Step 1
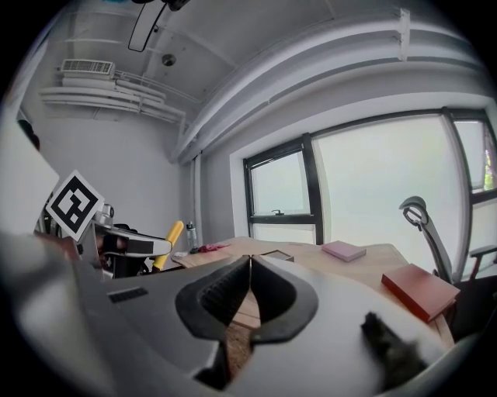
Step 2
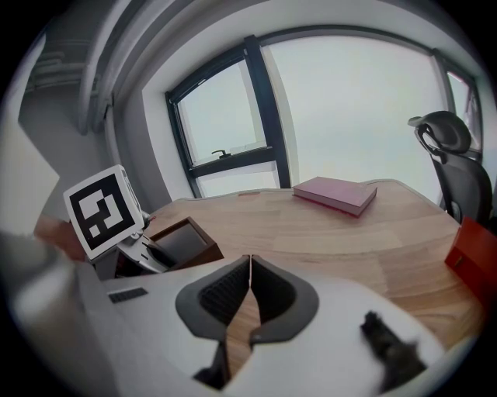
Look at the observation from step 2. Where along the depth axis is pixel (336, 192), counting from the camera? Roughly 29.2 cm from the viewpoint.
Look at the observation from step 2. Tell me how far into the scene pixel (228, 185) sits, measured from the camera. I'd estimate 105.8 cm.
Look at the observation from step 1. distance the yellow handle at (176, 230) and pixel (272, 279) Estimated: 19.2 cm.
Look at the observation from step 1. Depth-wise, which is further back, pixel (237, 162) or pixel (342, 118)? Pixel (237, 162) lies farther out.
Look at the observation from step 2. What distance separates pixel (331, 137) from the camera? 63.1 cm.
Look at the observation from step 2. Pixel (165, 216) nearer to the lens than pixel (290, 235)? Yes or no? No
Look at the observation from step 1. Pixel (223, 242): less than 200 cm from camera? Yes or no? Yes
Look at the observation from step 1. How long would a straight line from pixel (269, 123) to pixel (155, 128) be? My estimate is 212.1 cm.
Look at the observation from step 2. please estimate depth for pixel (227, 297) Depth: 7.1 cm.
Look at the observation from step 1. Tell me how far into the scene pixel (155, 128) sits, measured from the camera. About 164.7 cm.
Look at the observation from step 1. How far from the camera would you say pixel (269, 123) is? Depth: 108.0 cm.
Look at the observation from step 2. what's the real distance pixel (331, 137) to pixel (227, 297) Somewhere around 91.8 cm.
